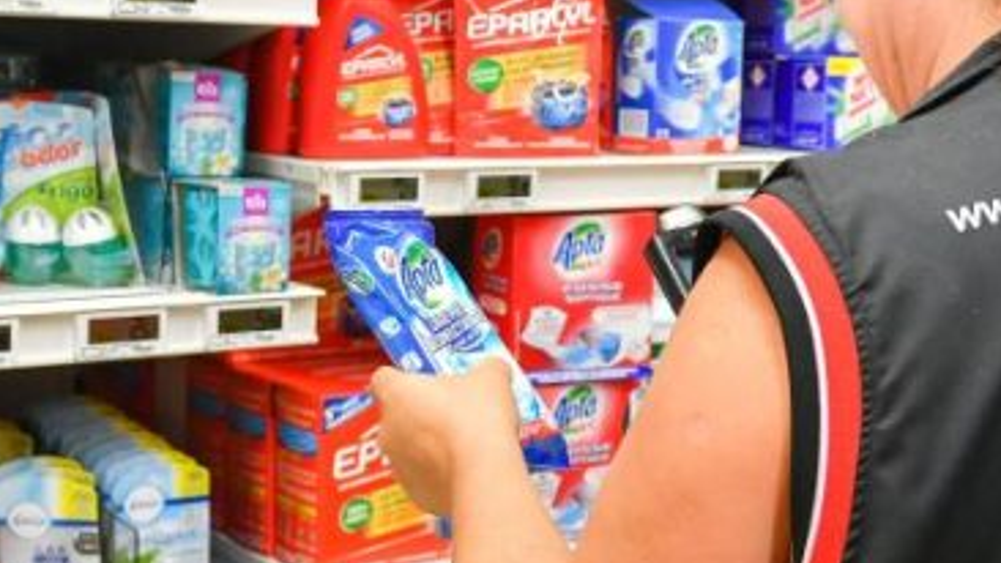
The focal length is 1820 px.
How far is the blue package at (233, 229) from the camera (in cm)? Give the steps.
Edges: (173, 236), (292, 236)
Real span ≈ 14.7 cm
Span in pixels = 292 − 173 = 119 px
Depth = focal length × real span / span in pixels = 1820 × 14.7 / 119 = 224.8 cm
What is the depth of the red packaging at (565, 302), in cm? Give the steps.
Edges: (475, 292), (658, 292)
Real span ≈ 26.1 cm
Span in pixels = 658 − 475 = 183 px
Depth = focal length × real span / span in pixels = 1820 × 26.1 / 183 = 259.6 cm
